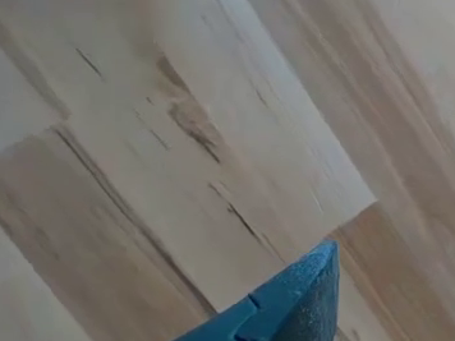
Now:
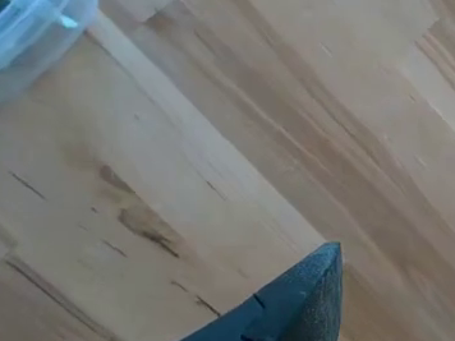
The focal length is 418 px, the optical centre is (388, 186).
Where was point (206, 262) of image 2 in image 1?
[245, 172]
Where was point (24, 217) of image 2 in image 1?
[80, 91]
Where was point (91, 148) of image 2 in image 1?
[155, 39]
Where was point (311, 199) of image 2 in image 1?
[354, 134]
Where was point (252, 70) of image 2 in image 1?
out of view
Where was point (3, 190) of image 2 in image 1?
[64, 61]
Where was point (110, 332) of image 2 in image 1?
[143, 224]
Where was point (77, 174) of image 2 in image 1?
[137, 61]
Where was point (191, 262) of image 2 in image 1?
[230, 169]
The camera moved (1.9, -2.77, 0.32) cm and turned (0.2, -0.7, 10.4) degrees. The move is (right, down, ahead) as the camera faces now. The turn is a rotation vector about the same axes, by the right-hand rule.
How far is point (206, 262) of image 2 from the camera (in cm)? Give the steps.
Match in image 1: (245, 172)
Lens distortion: small
With the camera's turn undone = (245, 172) rotated by (-0.2, 0.7, -10.4) degrees = (251, 199)
Parallax in y = 199 - 262 = -63 px
Pixels from centre = 199 - 186 = 13 px
Depth = (focal length * move down - pixels from centre * move ahead) / parallax = (418 * (-2.77) - 13 * 0.32) / (-63) = (-1157.86 - 4.16) / (-63) = -1162.02 / (-63) = 18.4 cm
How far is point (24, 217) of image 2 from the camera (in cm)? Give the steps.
Match in image 1: (80, 91)
Lens distortion: too large to triangulate
Depth ≈ 16.8 cm
